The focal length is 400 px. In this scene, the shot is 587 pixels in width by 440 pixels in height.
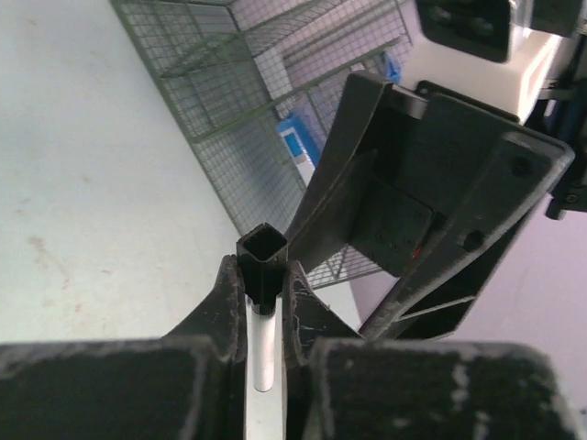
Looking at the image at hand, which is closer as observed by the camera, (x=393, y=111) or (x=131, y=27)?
(x=393, y=111)

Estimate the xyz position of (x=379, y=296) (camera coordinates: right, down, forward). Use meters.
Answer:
(0.172, 0.154, 0.802)

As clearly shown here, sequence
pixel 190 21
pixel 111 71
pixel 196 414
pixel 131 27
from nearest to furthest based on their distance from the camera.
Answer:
1. pixel 196 414
2. pixel 111 71
3. pixel 131 27
4. pixel 190 21

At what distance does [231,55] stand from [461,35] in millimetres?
524

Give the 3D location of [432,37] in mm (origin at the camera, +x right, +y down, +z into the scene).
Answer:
(58, -77, 168)

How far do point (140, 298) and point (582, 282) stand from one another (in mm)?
692

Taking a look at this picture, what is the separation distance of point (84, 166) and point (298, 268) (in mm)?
253

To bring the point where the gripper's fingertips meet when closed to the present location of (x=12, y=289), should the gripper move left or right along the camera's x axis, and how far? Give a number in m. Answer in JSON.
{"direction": "left", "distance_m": 0.165}

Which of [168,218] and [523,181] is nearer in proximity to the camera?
[523,181]

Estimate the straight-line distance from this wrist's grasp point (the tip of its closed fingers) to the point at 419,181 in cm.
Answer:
9.0

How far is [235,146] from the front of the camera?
0.541 metres

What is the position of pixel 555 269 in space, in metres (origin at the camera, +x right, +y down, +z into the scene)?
(0.439, 0.084, 0.678)

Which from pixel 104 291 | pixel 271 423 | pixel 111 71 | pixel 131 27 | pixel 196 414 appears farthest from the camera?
pixel 131 27

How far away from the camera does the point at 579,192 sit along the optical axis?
22.3 cm

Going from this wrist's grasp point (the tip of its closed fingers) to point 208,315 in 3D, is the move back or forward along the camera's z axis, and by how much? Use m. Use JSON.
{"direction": "back", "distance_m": 0.060}

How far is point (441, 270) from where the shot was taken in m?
0.160

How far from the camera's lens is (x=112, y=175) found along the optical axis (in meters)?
0.332

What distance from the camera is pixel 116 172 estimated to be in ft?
1.107

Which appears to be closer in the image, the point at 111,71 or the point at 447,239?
the point at 447,239

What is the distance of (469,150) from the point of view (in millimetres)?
174

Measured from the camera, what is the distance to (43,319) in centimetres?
24.4

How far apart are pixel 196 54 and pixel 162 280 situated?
324 millimetres

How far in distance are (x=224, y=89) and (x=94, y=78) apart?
0.773ft

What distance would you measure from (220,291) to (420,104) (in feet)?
0.426

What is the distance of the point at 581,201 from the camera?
225 millimetres

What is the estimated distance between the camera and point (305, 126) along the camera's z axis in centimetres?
45.5

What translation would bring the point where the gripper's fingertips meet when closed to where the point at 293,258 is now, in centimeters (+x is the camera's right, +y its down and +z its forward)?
(0.9, 0.0, 4.2)
